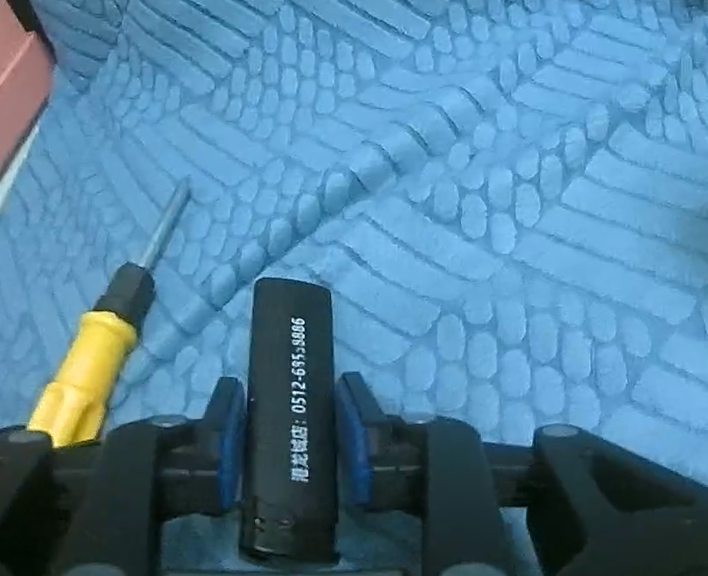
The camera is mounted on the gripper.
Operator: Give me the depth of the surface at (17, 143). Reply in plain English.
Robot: The depth is 32.0 cm.
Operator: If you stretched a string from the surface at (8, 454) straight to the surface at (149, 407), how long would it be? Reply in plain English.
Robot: Looks like 12.5 cm.
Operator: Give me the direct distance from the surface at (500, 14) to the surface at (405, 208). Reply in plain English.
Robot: approx 10.0 cm
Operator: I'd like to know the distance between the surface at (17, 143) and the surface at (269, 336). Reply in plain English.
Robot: Best guess: 25.8 cm.
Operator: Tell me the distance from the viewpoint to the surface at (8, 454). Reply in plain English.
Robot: Around 7.9 cm.
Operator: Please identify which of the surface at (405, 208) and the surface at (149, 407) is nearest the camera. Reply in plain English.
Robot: The surface at (149, 407), it seems.
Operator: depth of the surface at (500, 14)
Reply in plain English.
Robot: Looks like 25.9 cm.
